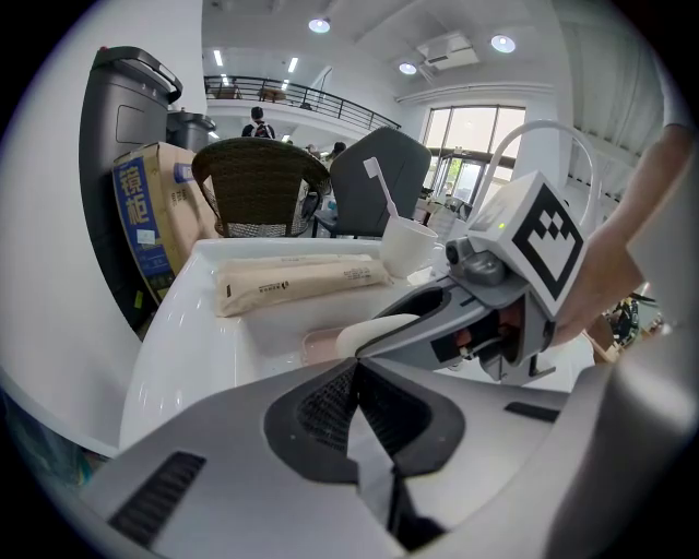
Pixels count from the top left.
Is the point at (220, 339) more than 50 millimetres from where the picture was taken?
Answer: Yes.
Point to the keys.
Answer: Keys not visible.
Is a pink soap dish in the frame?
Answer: Yes.
